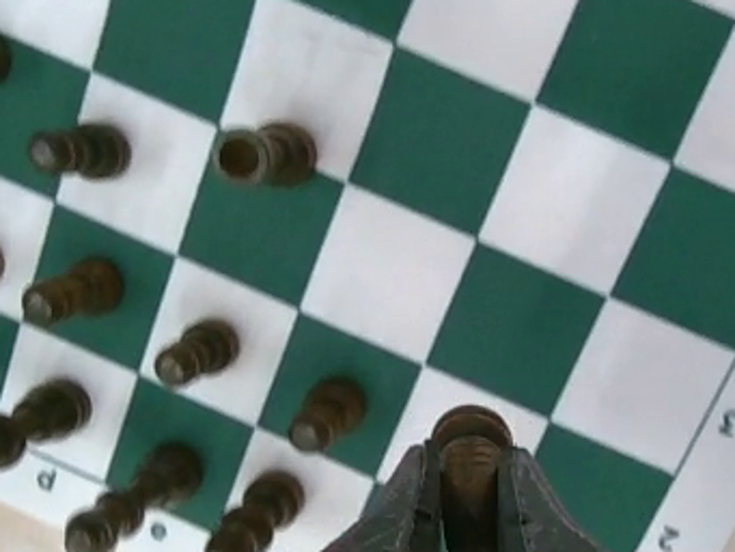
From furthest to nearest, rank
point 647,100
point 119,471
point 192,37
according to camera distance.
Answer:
point 119,471
point 192,37
point 647,100

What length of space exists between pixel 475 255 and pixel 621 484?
74 mm

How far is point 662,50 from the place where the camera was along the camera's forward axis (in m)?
0.200

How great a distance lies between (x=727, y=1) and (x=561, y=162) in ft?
0.178

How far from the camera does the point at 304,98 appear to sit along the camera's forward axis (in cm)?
22.5

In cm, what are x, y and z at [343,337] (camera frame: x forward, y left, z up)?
(23.3, 0.6, -1.7)

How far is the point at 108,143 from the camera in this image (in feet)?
0.764

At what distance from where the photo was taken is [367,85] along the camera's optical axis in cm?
22.0

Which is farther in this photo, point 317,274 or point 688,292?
point 317,274

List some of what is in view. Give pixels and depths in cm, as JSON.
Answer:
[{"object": "board", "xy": [537, 214], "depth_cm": 21.4}]

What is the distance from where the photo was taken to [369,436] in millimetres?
235

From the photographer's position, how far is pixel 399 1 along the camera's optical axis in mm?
215

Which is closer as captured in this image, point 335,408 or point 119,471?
point 335,408

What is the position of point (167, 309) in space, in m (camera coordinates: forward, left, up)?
(0.245, 0.055, -0.010)

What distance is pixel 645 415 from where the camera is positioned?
8.46 inches

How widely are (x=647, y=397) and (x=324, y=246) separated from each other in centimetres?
9.5

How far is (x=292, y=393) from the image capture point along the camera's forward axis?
239 mm
